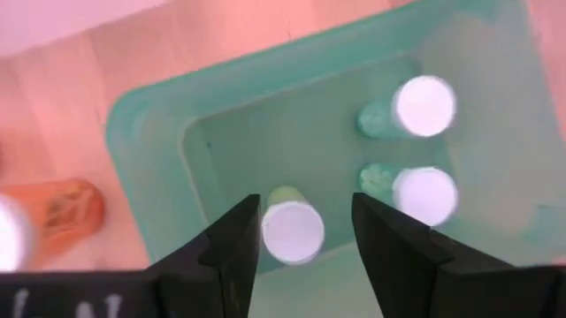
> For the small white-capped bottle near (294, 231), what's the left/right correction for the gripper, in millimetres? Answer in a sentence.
Laterally, the small white-capped bottle near (294, 231) lies away from the gripper tips by 6 mm to the left.
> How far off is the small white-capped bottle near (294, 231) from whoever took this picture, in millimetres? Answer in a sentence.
In camera coordinates, the small white-capped bottle near (294, 231) has a depth of 104 mm.
